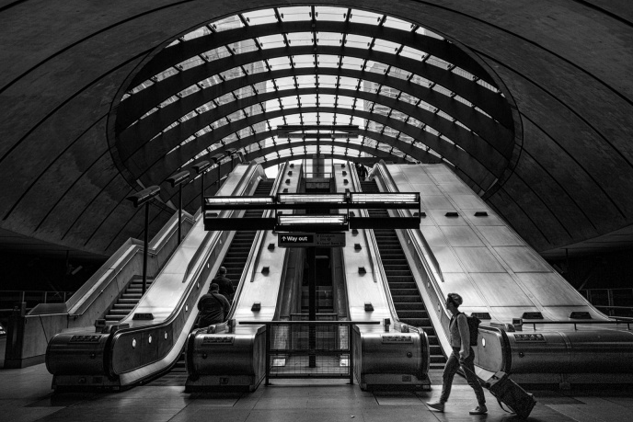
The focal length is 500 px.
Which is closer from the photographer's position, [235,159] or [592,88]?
[592,88]

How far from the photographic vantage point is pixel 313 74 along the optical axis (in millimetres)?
32871

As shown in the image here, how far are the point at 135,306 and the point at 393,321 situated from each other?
258 inches

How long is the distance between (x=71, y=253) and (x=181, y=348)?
1831 centimetres

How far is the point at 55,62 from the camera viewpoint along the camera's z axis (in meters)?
12.5

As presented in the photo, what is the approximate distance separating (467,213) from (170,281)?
11.2 m

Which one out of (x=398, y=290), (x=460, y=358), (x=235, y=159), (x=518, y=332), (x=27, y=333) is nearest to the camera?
(x=460, y=358)

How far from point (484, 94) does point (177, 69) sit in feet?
50.1

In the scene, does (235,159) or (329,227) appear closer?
(329,227)

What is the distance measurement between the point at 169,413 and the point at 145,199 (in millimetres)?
7500

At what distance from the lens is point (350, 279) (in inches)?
536

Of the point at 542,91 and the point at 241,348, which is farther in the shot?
the point at 542,91

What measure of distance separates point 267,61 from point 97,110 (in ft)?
49.4

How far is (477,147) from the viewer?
30.2m

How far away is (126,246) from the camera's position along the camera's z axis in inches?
674

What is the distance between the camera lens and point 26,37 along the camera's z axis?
1048 cm

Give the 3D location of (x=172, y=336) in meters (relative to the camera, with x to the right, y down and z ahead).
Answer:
(-3.09, 2.72, 10.80)

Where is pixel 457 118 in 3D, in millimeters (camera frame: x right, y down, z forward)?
(7970, -5202, 28556)

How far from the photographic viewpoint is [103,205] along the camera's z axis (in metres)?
24.5

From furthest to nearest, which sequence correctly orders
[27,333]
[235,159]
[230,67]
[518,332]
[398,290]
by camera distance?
[235,159] → [230,67] → [398,290] → [27,333] → [518,332]

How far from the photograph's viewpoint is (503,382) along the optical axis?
6.14 m

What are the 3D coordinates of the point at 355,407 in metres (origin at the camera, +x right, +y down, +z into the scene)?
(0.55, 2.74, 6.86)

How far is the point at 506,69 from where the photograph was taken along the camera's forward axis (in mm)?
15266
